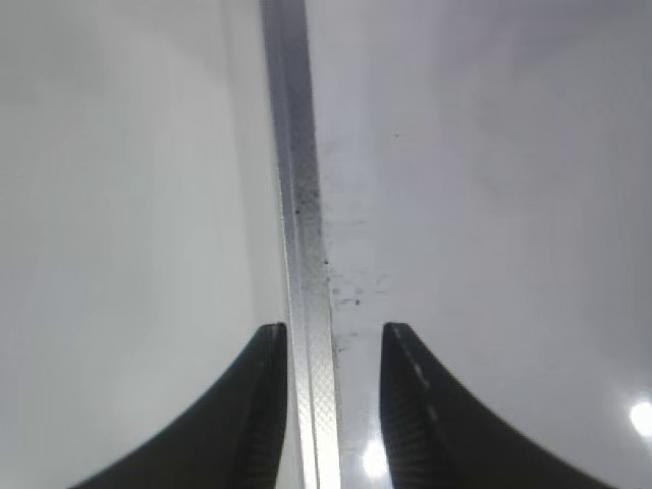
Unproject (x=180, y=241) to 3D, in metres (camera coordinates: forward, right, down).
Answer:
(0.202, -0.058, 0.006)

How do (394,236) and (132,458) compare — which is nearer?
(132,458)

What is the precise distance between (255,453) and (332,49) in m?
0.15

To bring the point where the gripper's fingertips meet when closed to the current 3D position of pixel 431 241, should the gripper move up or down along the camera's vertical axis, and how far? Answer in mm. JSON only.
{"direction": "up", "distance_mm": 29}

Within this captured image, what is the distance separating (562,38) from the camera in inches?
7.65

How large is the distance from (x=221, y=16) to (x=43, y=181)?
0.09 metres

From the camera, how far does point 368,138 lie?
19.5 cm

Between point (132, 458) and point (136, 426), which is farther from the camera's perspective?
point (136, 426)

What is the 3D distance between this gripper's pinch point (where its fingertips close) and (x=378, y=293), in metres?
0.09

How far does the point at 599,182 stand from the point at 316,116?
4.65 inches

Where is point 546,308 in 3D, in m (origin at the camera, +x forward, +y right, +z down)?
(0.214, 0.094, 0.034)

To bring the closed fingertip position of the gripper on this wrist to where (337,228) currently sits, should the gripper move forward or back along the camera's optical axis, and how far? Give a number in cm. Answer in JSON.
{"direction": "forward", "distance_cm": 8.1}

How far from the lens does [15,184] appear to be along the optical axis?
19.3 cm

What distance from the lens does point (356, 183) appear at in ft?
0.65

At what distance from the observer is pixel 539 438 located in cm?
22.5

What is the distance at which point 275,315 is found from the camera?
21.1 cm

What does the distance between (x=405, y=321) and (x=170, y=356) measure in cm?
10.0

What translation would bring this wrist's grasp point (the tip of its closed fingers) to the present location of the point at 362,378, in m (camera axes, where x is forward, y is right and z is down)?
(0.094, 0.013, 0.029)

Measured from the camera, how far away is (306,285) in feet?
0.67

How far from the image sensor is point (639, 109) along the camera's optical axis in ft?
0.66

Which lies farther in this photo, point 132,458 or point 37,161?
point 37,161

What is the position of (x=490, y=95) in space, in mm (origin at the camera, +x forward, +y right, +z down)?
(196, 64, -51)

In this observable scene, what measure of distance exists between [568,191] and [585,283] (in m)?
0.04

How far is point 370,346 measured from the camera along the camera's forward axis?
0.693 ft

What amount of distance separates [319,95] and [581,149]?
0.351 ft
